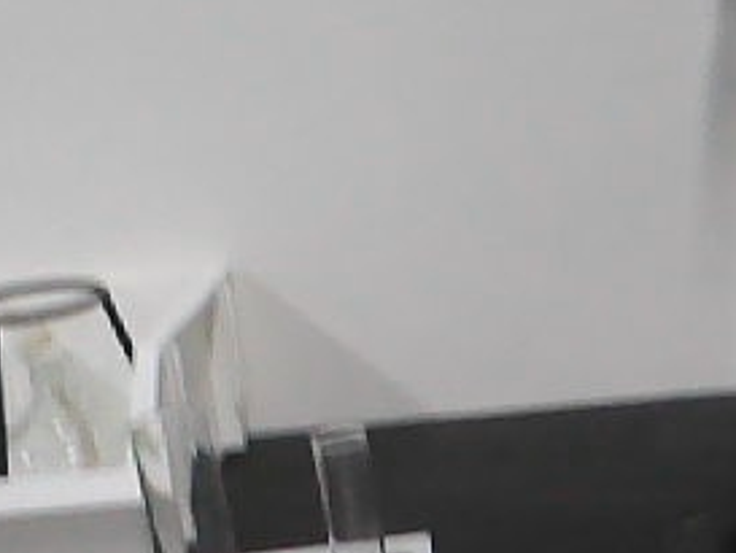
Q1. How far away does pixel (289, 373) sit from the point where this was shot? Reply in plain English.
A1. The range from the camera to pixel (289, 373) is 82 cm.

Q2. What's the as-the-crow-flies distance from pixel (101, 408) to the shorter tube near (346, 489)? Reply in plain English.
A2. The Euclidean distance from pixel (101, 408) to the shorter tube near (346, 489) measures 38 cm.

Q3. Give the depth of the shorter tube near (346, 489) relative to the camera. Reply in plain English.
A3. The shorter tube near (346, 489) appears at a camera distance of 36 cm.

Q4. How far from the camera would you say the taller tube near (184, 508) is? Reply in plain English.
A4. Looking through the camera, the taller tube near (184, 508) is about 30 cm away.

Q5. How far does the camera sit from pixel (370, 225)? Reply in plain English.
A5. Pixel (370, 225) has a depth from the camera of 80 cm.

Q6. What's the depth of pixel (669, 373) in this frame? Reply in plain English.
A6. Measured from the camera, pixel (669, 373) is 80 cm away.

